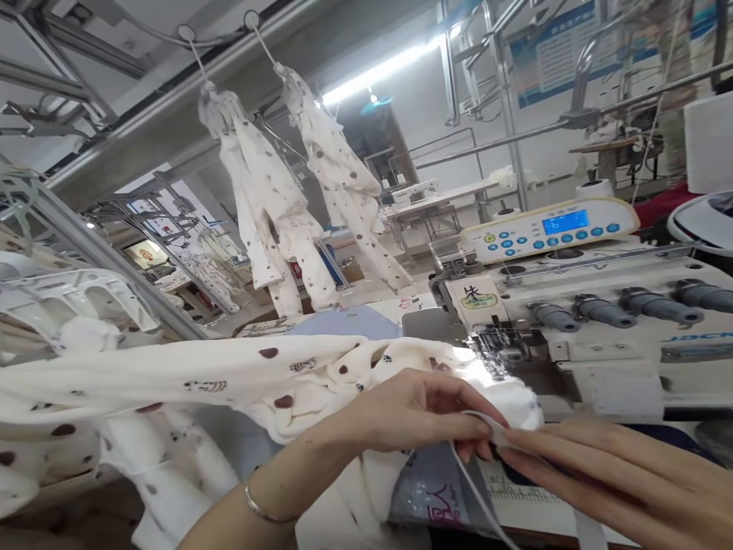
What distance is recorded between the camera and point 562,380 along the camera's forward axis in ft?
0.93

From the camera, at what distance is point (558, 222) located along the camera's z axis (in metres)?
0.32

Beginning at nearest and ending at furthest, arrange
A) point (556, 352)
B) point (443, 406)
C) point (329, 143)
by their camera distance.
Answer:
point (443, 406)
point (556, 352)
point (329, 143)

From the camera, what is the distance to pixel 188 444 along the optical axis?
1.002 ft

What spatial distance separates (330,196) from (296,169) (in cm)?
166.7

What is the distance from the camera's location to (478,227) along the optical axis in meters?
0.32

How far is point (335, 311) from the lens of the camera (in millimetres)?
775

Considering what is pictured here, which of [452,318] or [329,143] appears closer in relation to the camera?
[452,318]

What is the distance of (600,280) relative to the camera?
26.4 centimetres

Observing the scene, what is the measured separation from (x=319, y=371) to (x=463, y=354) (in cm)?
26.0

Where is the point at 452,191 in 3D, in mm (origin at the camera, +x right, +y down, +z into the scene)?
(794, -1057, 2490)

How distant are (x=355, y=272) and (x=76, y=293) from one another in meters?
2.60

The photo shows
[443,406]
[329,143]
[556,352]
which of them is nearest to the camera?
[443,406]

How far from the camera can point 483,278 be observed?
0.910 feet

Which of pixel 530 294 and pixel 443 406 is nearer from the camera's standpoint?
pixel 443 406

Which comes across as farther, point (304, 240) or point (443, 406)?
point (304, 240)

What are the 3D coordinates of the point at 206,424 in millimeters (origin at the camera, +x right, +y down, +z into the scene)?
(-339, 422, 454)

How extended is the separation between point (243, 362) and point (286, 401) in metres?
0.13

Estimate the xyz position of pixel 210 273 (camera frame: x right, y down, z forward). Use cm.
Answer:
(-207.7, -2.0, 287.7)

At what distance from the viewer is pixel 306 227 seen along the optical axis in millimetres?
1001

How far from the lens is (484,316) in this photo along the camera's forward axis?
28.5 cm

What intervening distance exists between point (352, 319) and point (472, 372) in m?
0.44

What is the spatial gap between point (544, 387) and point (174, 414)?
1.629 ft
